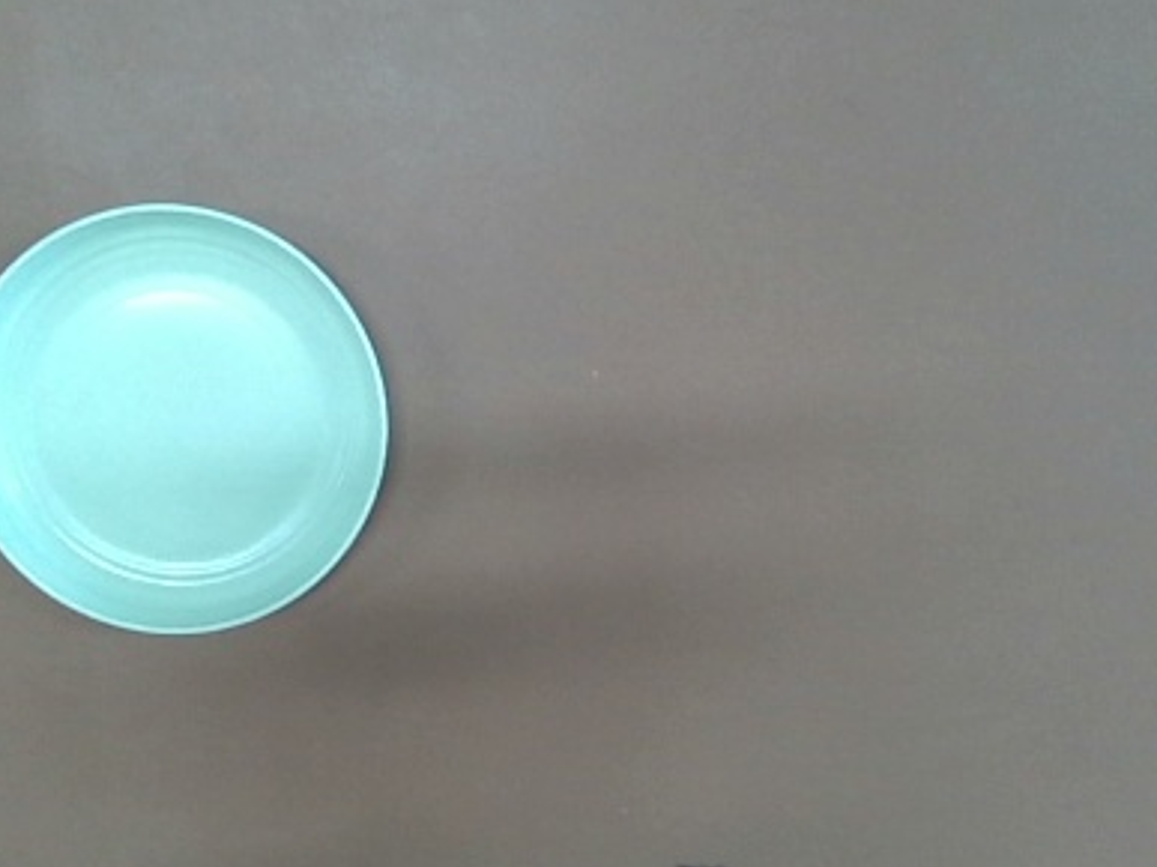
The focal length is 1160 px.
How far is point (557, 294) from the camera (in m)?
0.544
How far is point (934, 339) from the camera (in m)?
0.550
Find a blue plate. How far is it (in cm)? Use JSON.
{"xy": [168, 393], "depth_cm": 54.6}
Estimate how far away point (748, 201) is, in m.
0.537
